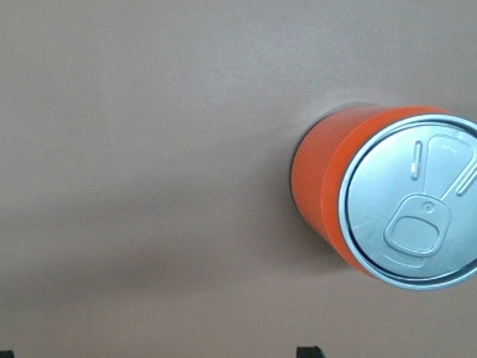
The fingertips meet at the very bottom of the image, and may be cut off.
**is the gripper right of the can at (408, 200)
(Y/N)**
N

